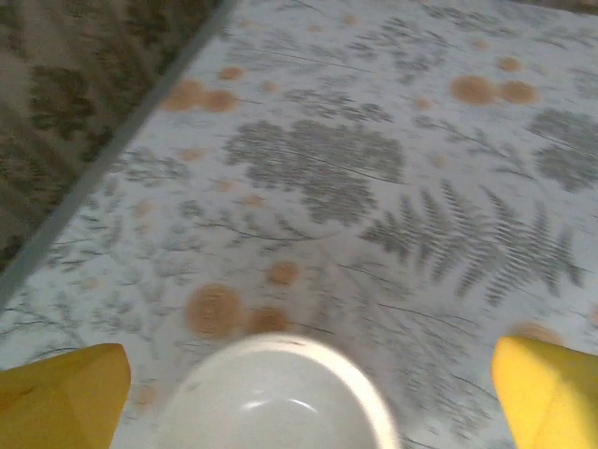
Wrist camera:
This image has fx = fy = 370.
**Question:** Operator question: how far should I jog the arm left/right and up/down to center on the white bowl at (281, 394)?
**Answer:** Approximately 14 mm left and 115 mm down.

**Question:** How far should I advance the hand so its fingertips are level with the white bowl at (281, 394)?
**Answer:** The white bowl at (281, 394) is 83 mm ahead.

